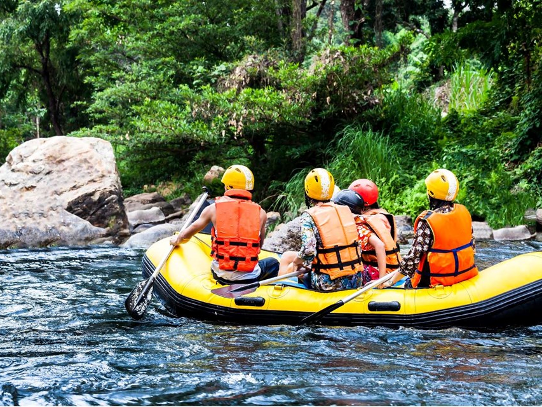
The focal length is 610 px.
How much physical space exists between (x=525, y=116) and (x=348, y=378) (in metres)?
9.01

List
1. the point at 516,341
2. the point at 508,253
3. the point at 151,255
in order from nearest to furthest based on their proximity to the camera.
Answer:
the point at 516,341
the point at 151,255
the point at 508,253

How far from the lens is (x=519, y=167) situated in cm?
1070

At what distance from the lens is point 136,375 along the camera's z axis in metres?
3.50

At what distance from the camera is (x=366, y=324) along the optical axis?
14.7 ft

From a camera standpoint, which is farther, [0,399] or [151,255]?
[151,255]

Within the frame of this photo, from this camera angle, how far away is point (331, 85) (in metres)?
10.5

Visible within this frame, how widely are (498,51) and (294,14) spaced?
479cm

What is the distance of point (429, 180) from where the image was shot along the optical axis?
4.43m

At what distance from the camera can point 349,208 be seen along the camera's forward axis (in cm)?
499

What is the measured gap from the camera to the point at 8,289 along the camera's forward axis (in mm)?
6104

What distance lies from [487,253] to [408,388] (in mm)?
4936

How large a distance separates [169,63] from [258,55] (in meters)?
2.29

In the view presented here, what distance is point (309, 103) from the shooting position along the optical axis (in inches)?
411

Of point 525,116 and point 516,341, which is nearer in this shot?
point 516,341

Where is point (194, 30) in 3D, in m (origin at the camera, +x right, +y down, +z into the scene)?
(-1.60, -3.64, 12.72)

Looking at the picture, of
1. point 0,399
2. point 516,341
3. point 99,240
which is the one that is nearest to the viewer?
point 0,399

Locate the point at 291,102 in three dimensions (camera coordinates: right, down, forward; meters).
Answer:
(0.36, -1.73, 10.39)

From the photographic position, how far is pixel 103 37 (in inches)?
537

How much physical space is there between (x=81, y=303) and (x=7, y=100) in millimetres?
17735

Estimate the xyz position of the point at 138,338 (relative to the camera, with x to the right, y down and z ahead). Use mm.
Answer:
(-959, 975, 4380)

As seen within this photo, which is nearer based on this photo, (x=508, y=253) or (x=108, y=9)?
(x=508, y=253)

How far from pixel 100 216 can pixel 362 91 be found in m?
5.05
